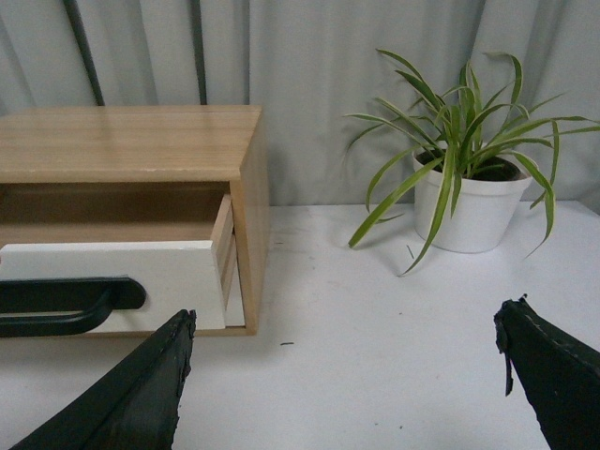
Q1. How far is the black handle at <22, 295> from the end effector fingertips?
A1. 0.258 metres.

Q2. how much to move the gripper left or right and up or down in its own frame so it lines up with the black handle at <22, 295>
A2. Left 0.203 metres; down 0.100 metres.

